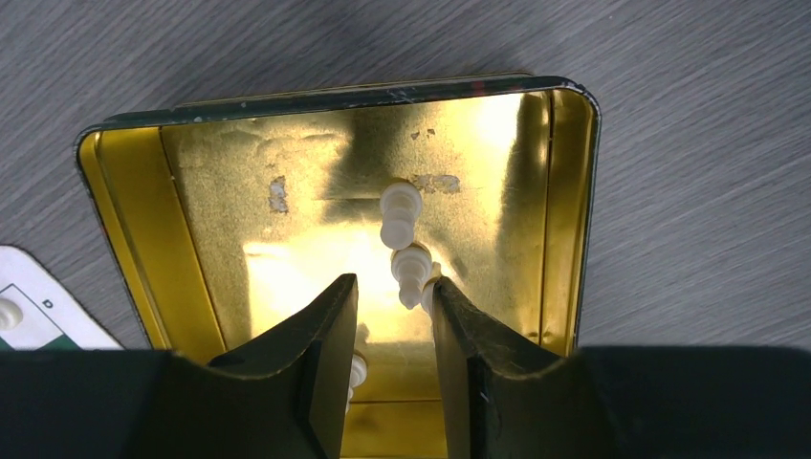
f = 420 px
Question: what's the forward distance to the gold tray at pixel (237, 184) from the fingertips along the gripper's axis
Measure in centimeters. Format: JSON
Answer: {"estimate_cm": 6}

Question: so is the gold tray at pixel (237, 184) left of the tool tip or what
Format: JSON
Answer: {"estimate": true}

